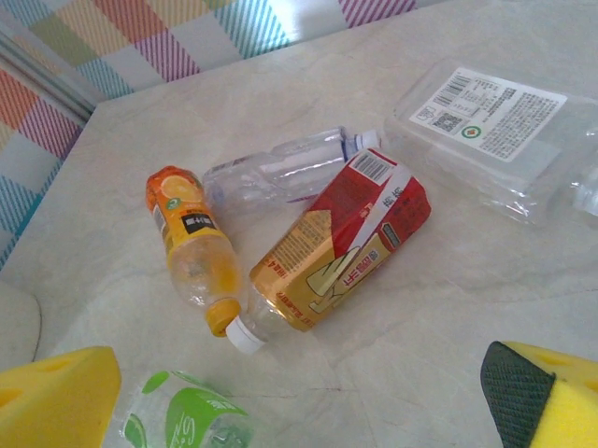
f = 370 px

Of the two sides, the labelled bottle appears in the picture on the left.
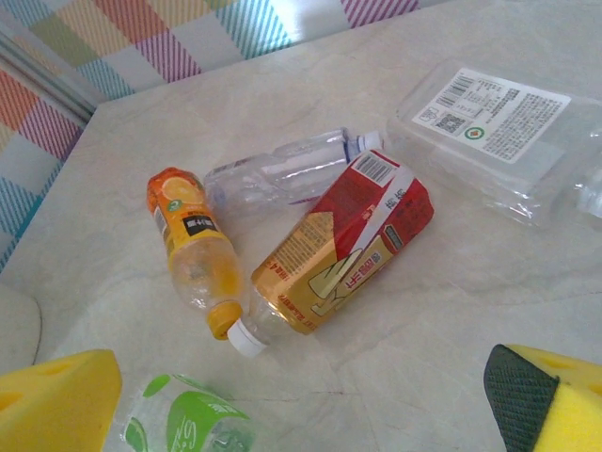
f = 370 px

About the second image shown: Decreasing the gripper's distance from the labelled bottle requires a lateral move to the left.
